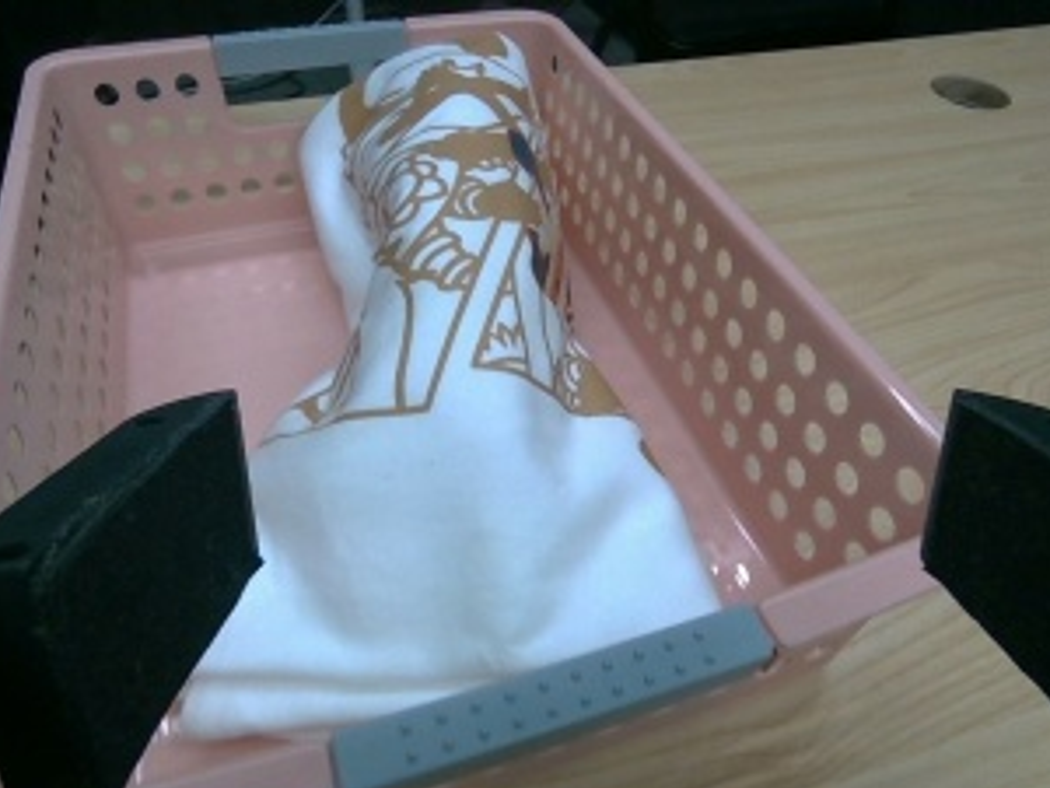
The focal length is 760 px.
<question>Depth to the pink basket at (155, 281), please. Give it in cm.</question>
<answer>Somewhere near 32.5 cm.</answer>
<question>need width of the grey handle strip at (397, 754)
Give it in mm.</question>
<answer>Approximately 11 mm.</answer>
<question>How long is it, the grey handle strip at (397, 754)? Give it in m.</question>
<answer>0.078 m, roughly.</answer>
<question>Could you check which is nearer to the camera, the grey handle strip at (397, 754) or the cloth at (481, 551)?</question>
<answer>It looks like the grey handle strip is nearer.</answer>
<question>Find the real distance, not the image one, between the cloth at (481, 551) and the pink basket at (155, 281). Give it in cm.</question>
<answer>My estimate is 22.5 cm.</answer>
